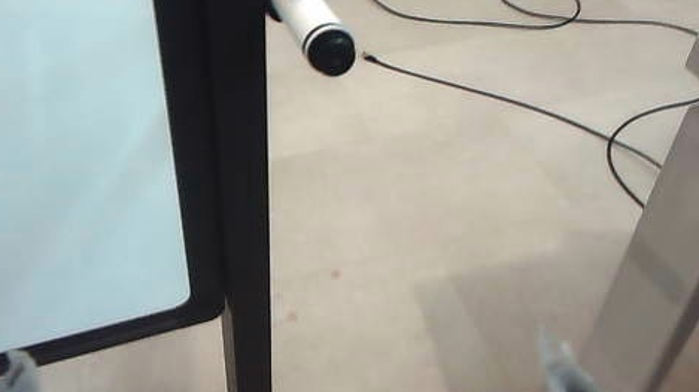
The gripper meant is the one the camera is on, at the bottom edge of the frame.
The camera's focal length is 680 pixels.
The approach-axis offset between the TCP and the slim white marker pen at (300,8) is 138 mm.
